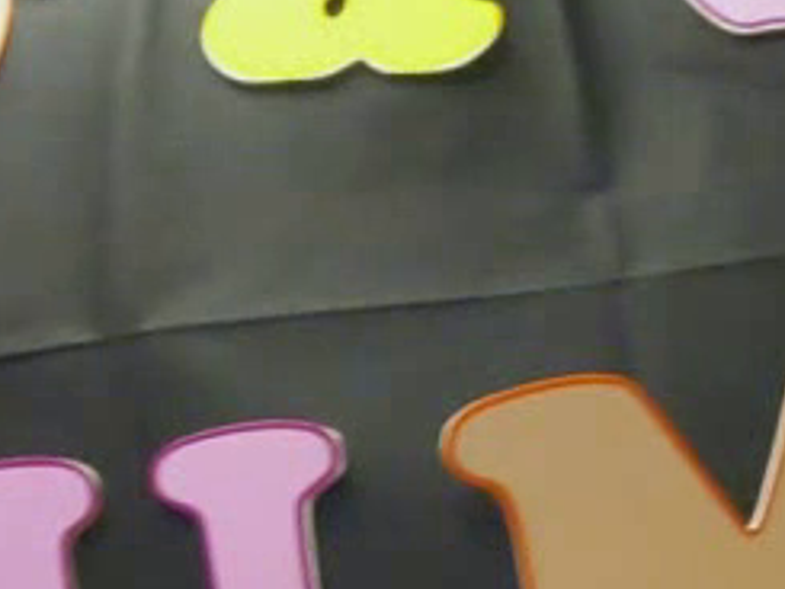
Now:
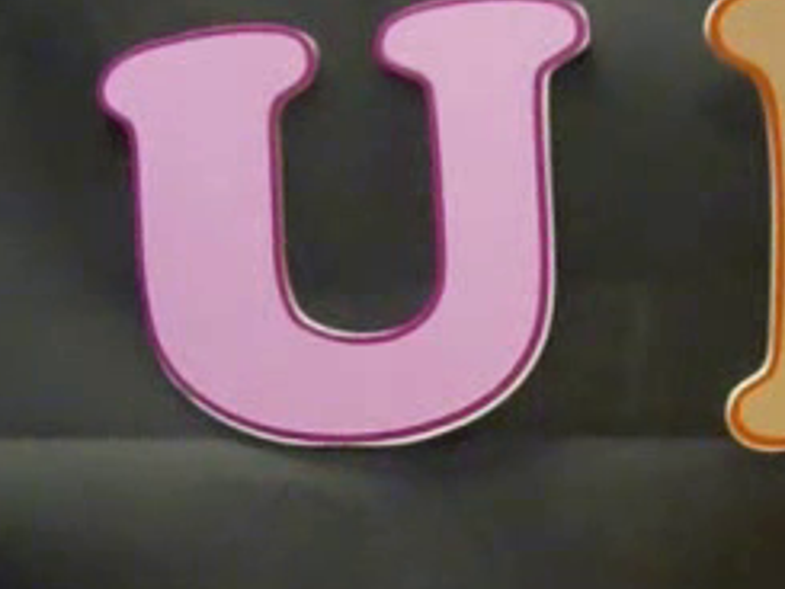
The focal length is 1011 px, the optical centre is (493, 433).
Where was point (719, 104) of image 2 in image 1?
[469, 514]
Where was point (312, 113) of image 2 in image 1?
[100, 547]
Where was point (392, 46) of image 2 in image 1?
[166, 479]
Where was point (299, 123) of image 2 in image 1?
[89, 557]
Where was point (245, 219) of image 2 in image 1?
out of view
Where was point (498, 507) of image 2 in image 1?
out of view
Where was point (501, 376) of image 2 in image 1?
out of view
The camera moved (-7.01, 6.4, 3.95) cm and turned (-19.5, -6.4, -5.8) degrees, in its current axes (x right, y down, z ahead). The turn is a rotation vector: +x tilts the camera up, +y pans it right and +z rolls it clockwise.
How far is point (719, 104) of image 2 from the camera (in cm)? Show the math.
Same point in image 1: (469, 514)
Lens distortion: too large to triangulate
Estimated depth ~ 55.0 cm
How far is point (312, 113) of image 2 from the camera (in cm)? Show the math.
Same point in image 1: (100, 547)
Lens distortion: too large to triangulate
Estimated depth ~ 58.2 cm
